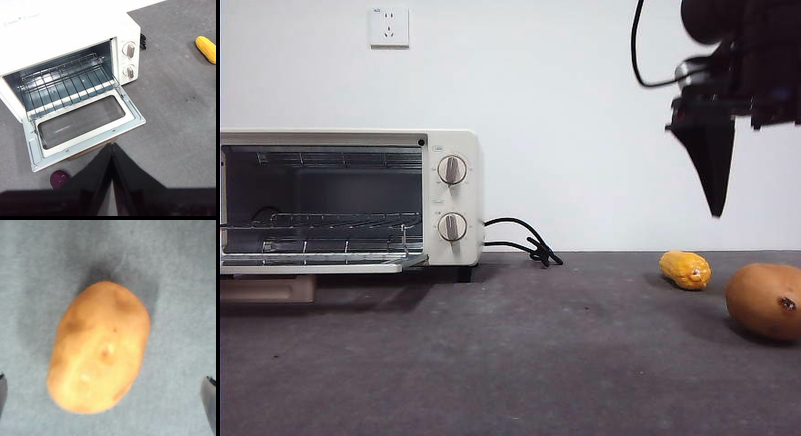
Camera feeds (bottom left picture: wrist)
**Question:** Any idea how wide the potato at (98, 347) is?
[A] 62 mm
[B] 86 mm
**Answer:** [A]

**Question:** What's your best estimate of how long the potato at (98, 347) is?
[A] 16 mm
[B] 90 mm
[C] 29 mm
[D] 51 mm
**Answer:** [B]

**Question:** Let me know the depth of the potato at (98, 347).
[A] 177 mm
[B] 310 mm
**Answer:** [A]

